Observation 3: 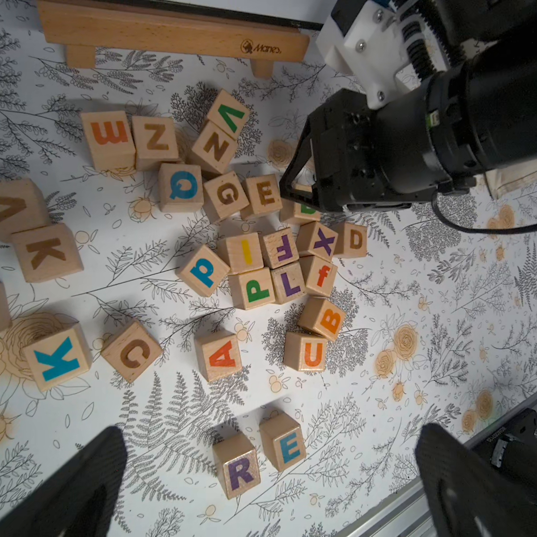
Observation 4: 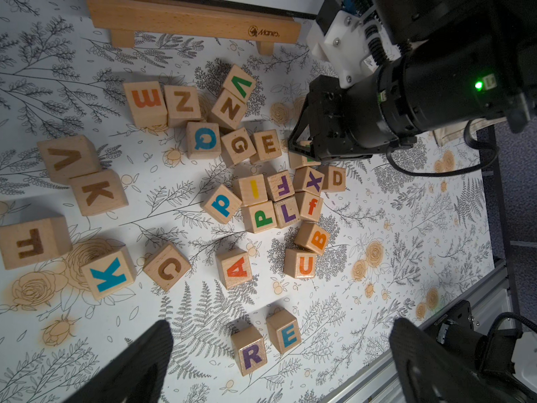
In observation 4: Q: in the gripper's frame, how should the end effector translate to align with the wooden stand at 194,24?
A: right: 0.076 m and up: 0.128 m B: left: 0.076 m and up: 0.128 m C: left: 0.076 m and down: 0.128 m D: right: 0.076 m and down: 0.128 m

B

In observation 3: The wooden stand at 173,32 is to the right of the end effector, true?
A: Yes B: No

B

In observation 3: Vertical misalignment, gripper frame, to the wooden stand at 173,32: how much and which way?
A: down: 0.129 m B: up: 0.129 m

B

